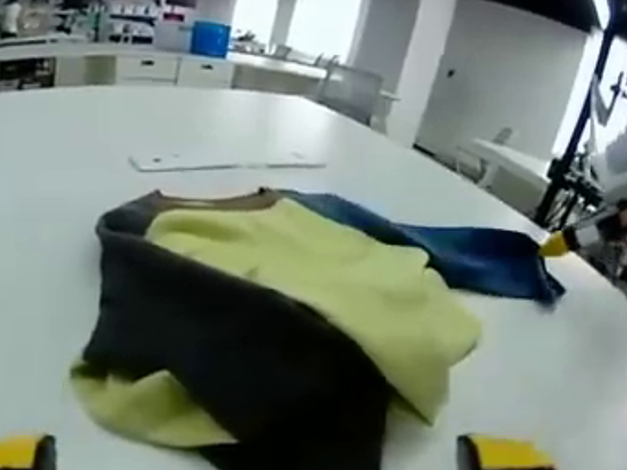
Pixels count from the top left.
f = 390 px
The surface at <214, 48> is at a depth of 240cm.
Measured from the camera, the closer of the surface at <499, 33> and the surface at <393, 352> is the surface at <393, 352>.
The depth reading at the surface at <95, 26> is 417cm.
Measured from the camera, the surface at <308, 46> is 586cm away.
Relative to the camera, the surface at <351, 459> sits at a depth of 17cm.
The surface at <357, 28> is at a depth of 519cm.
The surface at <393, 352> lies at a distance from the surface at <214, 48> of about 269cm.
